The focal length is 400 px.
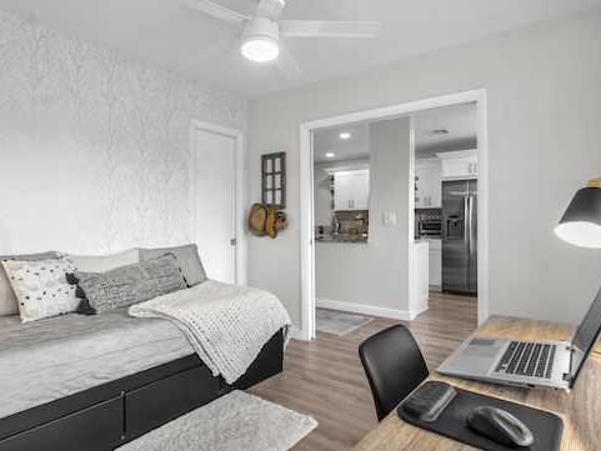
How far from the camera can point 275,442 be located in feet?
6.89

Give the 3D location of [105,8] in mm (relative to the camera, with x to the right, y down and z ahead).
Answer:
(-1239, -1379, 2447)

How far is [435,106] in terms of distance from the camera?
125 inches

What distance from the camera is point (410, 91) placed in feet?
10.9

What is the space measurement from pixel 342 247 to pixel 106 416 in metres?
3.68

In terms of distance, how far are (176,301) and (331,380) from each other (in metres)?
1.29

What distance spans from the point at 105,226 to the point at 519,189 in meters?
3.09

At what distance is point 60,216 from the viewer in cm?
276

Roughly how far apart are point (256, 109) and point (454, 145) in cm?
396

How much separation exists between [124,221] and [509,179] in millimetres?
2954

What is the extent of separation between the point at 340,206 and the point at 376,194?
2.82m

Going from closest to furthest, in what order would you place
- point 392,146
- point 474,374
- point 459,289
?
point 474,374 < point 392,146 < point 459,289

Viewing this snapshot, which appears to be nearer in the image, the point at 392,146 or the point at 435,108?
the point at 435,108

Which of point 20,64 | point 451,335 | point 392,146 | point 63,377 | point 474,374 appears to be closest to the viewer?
point 474,374

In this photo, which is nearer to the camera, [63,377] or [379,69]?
[63,377]

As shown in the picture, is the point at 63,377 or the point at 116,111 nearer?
the point at 63,377

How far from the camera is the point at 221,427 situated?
2241mm

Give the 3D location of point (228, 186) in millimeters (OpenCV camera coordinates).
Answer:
(-775, -411, 4166)

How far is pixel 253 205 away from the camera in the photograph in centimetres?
426

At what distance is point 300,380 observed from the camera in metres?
2.95

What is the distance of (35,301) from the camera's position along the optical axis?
2.23 m

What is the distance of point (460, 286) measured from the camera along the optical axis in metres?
6.29

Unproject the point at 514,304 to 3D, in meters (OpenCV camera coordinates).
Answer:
(1.51, 0.56, 2.91)
